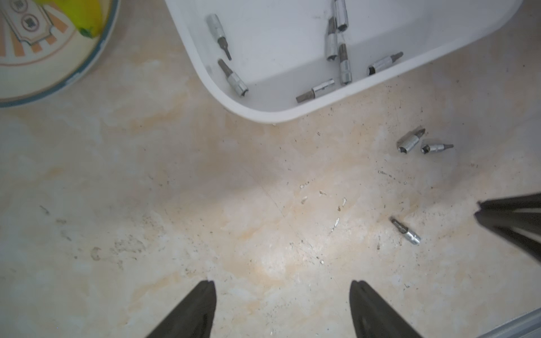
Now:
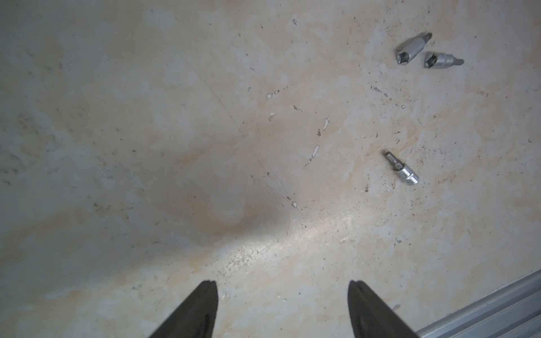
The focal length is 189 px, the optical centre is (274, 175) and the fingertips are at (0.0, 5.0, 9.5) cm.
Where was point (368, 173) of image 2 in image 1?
[379, 235]
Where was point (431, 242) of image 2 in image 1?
[435, 286]
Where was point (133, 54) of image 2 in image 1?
[211, 170]
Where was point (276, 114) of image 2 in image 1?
[307, 198]
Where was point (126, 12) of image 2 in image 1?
[207, 144]
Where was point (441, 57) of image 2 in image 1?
[433, 147]
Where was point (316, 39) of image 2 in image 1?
[335, 143]
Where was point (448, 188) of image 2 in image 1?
[448, 242]
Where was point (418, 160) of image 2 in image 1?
[420, 222]
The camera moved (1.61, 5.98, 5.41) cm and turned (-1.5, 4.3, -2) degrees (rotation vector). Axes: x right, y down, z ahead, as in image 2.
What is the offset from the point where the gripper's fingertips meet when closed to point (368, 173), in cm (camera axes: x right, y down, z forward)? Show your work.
In image 1: (379, 235)
Lens distortion: small, but non-square pixels can throw off triangulation
Estimated depth: about 15.7 cm
Right of the camera = (x - centre x) * depth / focal length = (368 - 274) * 15.7 / 189 = 7.8 cm
Down from the camera = (y - centre y) * depth / focal length = (173 - 175) * 15.7 / 189 = -0.2 cm
From the fingertips = (right, down, depth) - fingertips = (7.8, -0.2, 15.7) - (0.0, 5.0, 9.5) = (7.8, -5.2, 6.2) cm
Between the fingers? no
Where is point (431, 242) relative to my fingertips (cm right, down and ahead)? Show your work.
In image 1: (435, 286)
Lens distortion: small, but non-square pixels can throw off triangulation
Estimated depth: about 17.6 cm
Right of the camera: about 14.6 cm
Down from the camera: about 5.8 cm
From the fingertips = (right, down, depth) - fingertips = (14.6, 5.8, 17.6) - (0.0, 5.0, 9.5) = (14.6, 0.8, 8.1) cm
Between the fingers? no
